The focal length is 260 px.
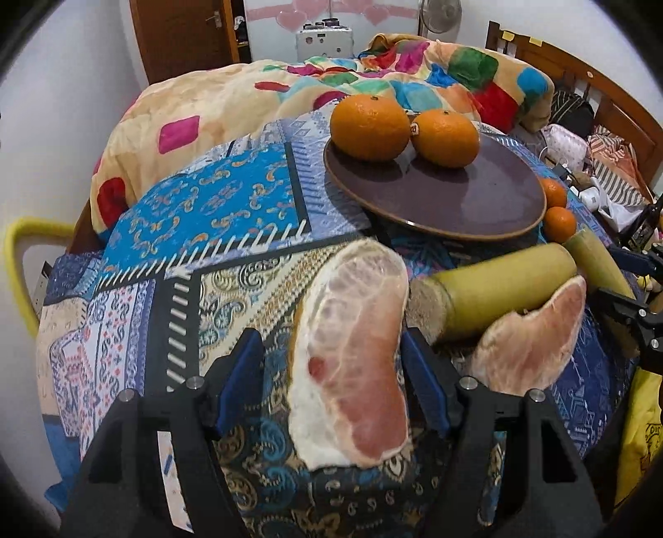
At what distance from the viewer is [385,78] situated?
47.9 cm

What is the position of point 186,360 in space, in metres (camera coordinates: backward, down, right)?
(-0.117, 0.052, -0.081)

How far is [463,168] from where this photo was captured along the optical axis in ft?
0.645

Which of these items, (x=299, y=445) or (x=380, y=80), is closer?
(x=299, y=445)

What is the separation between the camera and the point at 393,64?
27.39 inches

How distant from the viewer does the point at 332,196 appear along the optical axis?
0.187 metres

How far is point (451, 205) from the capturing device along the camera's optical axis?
167 millimetres

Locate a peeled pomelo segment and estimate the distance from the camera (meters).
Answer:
[356,356], 0.099 meters

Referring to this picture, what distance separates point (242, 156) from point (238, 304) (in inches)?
6.35

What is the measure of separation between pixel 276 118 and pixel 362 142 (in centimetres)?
27.6

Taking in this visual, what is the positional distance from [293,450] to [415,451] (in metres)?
0.054

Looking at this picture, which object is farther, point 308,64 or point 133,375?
point 308,64

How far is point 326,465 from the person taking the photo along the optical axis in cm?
8.4

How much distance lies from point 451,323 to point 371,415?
50 mm

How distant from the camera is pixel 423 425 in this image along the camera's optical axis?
9.4 cm

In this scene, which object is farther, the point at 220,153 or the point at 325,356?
the point at 220,153

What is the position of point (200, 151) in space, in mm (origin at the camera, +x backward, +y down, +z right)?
(-365, -200, -228)

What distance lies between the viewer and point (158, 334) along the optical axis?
0.414 feet
